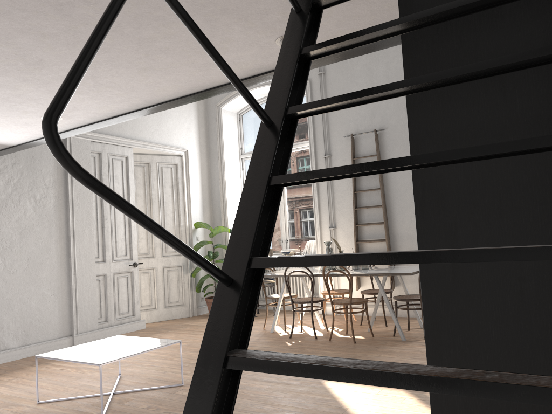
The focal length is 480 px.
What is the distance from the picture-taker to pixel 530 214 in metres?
1.50

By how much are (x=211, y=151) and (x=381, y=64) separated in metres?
3.49

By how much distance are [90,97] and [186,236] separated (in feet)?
15.4

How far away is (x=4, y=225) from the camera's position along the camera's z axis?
5732 millimetres

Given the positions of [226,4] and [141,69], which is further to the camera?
[141,69]

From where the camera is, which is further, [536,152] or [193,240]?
[193,240]

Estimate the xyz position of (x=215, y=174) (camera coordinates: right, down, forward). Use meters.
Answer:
(-1.13, -0.69, 8.93)

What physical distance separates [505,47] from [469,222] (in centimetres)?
58

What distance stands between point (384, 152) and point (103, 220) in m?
4.25

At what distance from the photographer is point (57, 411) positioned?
3.73 m

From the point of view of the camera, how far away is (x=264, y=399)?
3718 mm

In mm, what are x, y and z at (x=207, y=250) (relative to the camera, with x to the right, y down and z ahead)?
(-1259, 729, 8755)

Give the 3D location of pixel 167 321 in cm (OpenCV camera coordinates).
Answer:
(-180, 183, 796)

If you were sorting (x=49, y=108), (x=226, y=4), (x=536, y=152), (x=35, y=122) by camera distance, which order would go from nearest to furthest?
(x=49, y=108)
(x=536, y=152)
(x=226, y=4)
(x=35, y=122)

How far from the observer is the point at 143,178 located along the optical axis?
8.02m

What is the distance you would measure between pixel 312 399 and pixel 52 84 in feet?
9.98

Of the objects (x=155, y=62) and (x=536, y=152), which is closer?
(x=536, y=152)

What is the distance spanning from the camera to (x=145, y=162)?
804 cm

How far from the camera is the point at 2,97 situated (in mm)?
3701

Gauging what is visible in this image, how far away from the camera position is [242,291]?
1.20m

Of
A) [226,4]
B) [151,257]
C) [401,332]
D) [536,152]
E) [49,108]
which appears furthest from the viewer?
[151,257]

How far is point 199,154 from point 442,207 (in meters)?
7.49

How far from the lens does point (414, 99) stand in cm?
170
